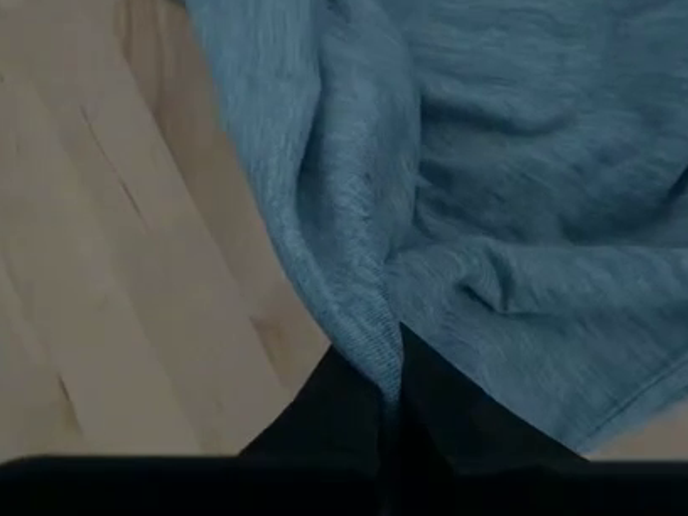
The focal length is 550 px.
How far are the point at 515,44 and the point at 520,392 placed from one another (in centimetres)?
12.2

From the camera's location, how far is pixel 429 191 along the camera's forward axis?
0.198 m

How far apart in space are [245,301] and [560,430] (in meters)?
0.124

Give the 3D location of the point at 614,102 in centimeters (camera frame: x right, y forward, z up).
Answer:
(9.4, 19.1, 5.4)

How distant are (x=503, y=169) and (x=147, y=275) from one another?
5.91 inches

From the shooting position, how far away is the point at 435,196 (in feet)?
0.649

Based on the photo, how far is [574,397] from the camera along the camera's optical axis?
0.607 ft

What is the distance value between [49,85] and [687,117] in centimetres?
26.1

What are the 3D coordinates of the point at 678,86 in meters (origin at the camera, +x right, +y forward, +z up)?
(0.112, 0.185, 0.058)

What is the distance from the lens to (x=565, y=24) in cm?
19.5

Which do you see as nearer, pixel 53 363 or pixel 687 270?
pixel 687 270

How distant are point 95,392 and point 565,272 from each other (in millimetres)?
197

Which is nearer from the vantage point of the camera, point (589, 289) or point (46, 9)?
point (589, 289)

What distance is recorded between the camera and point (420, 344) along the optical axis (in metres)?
0.093

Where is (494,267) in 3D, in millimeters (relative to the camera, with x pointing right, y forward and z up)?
(51, 186, -3)

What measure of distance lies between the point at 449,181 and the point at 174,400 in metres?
0.142

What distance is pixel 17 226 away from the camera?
24.8cm

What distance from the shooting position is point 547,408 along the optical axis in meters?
0.185

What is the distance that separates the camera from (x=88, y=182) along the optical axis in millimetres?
240

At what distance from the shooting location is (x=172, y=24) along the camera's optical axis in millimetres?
232
